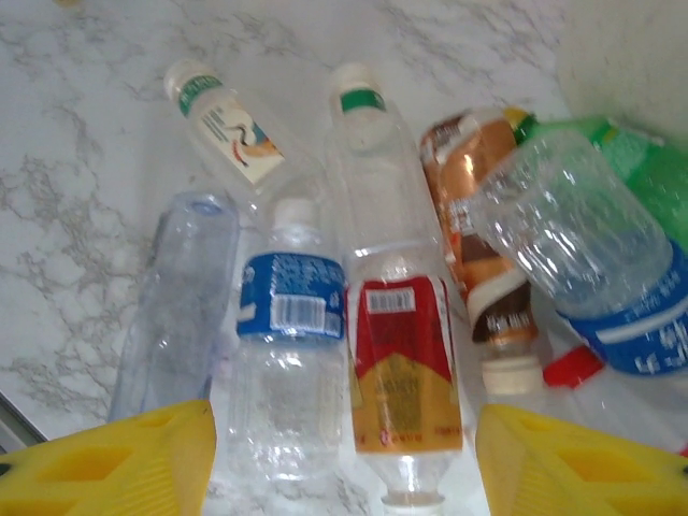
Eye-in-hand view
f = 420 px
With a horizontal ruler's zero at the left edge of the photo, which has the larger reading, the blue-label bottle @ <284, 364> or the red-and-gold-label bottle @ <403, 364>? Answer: the red-and-gold-label bottle
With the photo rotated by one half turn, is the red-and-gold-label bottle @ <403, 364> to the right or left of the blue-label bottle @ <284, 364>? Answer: left
